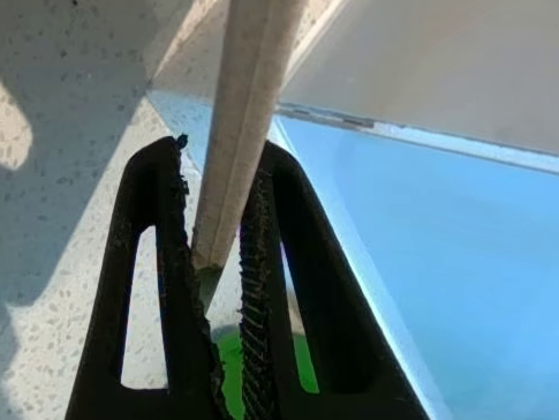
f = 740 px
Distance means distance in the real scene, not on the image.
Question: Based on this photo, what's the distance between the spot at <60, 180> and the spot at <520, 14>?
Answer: 0.163 metres

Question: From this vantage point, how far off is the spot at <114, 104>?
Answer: 0.271 metres

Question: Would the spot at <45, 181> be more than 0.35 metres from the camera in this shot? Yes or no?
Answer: no

